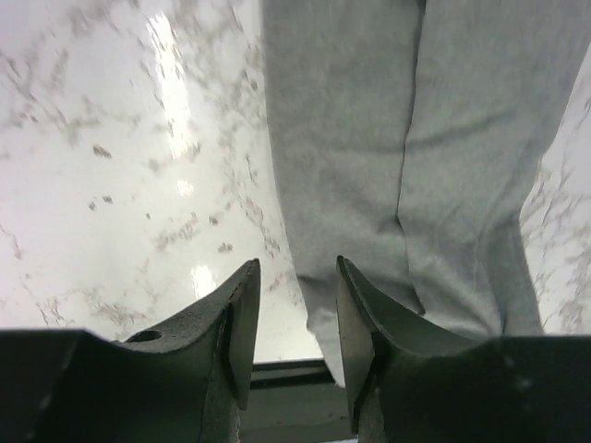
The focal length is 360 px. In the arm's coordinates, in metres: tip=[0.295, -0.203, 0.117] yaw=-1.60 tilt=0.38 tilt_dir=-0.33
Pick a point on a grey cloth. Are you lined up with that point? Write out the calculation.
Grey cloth: pixel (416, 111)
Going straight down, the gripper lands at: (279, 173)
Error right in the picture ≈ 0.088 m
Error up in the picture ≈ 0.038 m
Picture right, in the arm's axes = (cos(yaw), sin(yaw)) = (cos(-1.60), sin(-1.60)) = (-0.029, -1.000)
Picture up, in the arm's axes = (-sin(yaw), cos(yaw)) = (1.000, -0.029)
Move = error right * picture right + error up * picture up = 0.088 * (-0.029, -1.000) + 0.038 * (1.000, -0.029) = (0.035, -0.089) m
Target = tip + move = (0.295, -0.203) + (0.035, -0.089) = (0.330, -0.292) m
Length of the move = sqrt(0.035^2 + (-0.089)^2) = 0.096 m
Lined up (within 0.02 m)? 0.096 >= 0.02, so no
